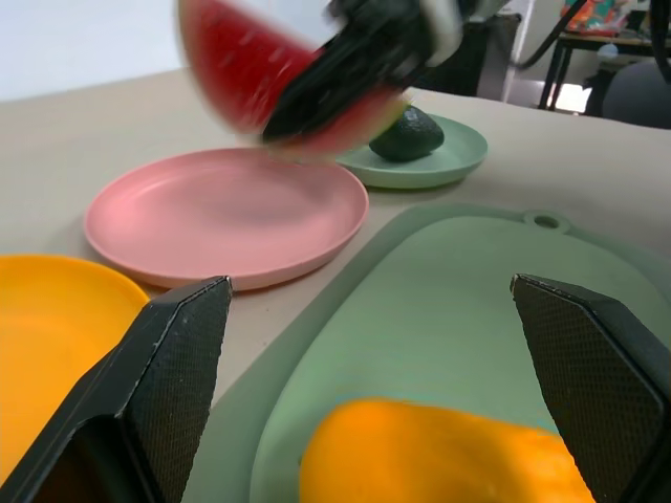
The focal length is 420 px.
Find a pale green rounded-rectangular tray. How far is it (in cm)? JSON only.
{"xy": [417, 324], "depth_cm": 21.8}
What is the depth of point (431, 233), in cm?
29.6
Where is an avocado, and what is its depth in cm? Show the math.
Position in the image: (413, 136)
Edge pixels: (388, 160), (432, 119)
Size in pixels = sqrt((432 - 388)**2 + (160 - 119)**2) = 60 px
Real size ~ 6.0 cm
Depth = focal length * real size / size in pixels = 420 * 6.0 / 60 = 42.0 cm
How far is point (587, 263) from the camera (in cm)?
26.6
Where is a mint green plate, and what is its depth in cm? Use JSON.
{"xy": [462, 152], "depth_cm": 43.4}
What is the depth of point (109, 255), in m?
0.239
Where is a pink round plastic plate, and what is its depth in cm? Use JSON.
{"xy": [250, 217], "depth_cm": 31.7}
